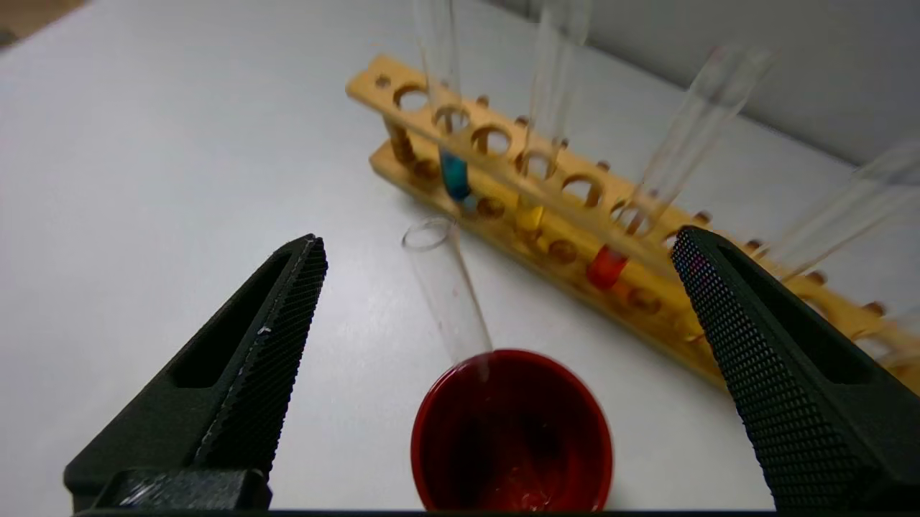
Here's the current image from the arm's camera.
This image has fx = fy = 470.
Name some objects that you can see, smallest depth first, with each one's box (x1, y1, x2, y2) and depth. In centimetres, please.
1. clear glass test tube: [756, 139, 920, 280]; 13.8 cm
2. clear glass test tube: [620, 45, 773, 233]; 14.6 cm
3. clear glass test tube: [516, 0, 592, 239]; 17.0 cm
4. clear glass test tube: [413, 0, 470, 201]; 21.1 cm
5. red cup: [411, 350, 614, 511]; 24.1 cm
6. wooden test tube rack: [347, 56, 920, 394]; 24.5 cm

